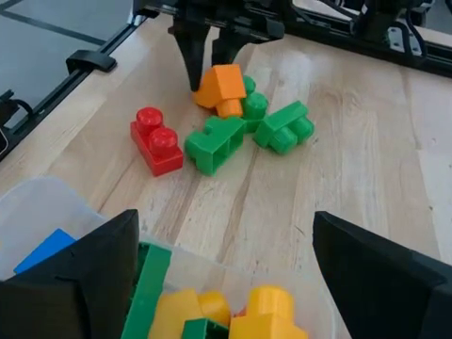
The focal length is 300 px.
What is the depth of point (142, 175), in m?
0.296
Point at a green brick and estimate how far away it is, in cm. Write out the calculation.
Pixel: (286, 128)
Endpoints: (258, 143), (307, 119)
Size in pixels = sqrt((307 - 258)^2 + (143 - 119)^2) = 55 px
True size ≈ 6.1 cm
Depth = focal length * true size / size in pixels = 300 * 6.1 / 55 = 33.3 cm
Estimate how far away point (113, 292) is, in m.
0.082
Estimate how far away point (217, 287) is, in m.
0.237
